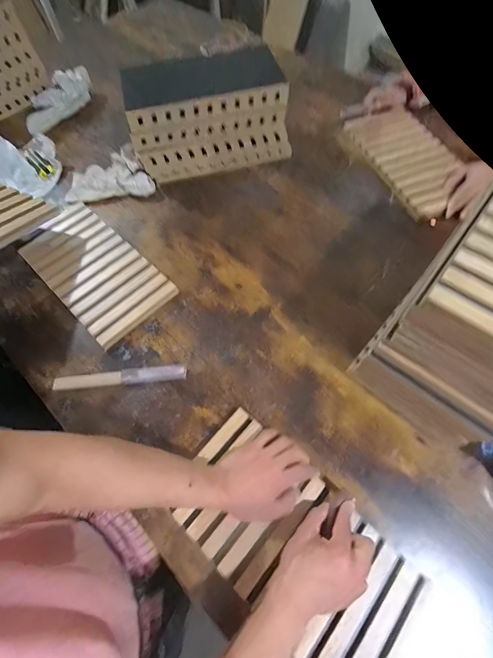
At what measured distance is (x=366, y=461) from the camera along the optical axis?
502 millimetres

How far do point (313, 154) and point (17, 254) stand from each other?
0.767 m

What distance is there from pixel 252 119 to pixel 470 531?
35.52 inches

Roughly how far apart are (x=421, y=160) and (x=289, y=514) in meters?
0.870

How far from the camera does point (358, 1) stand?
1.868m

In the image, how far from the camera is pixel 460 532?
0.457 meters

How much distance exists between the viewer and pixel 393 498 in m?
0.481

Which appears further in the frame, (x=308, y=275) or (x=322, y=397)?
(x=308, y=275)

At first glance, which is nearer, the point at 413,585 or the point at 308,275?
the point at 413,585

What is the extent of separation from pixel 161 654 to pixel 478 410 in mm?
573

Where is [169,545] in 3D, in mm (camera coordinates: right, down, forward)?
(-114, 320, 456)

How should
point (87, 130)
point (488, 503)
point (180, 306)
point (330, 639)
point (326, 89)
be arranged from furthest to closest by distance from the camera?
point (326, 89) > point (87, 130) > point (180, 306) > point (488, 503) > point (330, 639)

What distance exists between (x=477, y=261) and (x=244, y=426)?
39.0 centimetres

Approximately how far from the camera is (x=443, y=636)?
40.7 centimetres

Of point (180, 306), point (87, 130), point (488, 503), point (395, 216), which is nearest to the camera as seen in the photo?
point (488, 503)

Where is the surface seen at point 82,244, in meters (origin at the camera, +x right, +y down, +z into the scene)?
(-0.373, -0.193, 0.704)

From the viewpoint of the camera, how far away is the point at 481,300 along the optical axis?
1.066 ft

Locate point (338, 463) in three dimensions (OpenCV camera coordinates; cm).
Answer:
(14.8, 21.7, 50.0)

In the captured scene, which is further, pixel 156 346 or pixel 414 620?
pixel 156 346

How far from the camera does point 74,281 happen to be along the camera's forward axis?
0.660m

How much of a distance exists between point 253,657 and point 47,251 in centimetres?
78.3

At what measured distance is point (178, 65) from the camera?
35.46 inches

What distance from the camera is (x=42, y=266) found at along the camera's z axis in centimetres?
68.0
